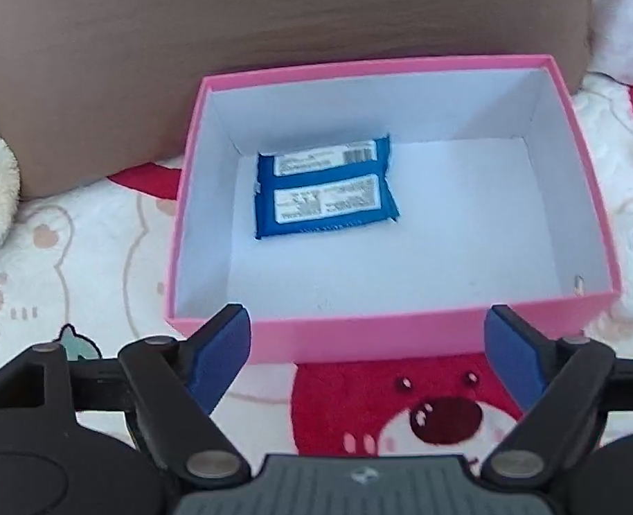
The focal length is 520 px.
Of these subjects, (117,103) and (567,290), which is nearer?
(567,290)

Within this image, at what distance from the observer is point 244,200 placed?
467 millimetres

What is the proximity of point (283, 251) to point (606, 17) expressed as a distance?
0.383m

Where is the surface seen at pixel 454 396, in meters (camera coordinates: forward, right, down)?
(0.366, 0.100, 0.105)

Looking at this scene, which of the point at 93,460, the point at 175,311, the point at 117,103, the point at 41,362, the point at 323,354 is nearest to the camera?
the point at 93,460

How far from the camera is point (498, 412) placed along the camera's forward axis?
0.357 meters

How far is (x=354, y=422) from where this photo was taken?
368 mm

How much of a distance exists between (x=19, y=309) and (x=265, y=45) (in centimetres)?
33.8

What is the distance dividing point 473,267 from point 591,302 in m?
0.132

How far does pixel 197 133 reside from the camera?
380 millimetres

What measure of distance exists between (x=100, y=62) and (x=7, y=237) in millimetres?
220

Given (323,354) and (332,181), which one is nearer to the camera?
(323,354)

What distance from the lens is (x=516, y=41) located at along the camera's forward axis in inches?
15.43

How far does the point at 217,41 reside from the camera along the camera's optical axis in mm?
392

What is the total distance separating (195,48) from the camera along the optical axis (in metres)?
0.396

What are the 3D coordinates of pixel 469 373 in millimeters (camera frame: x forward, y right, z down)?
(372, 114, 90)

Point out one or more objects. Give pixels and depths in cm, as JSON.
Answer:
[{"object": "blue packet", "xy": [325, 197], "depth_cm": 43.5}]

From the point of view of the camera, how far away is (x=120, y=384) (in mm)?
93
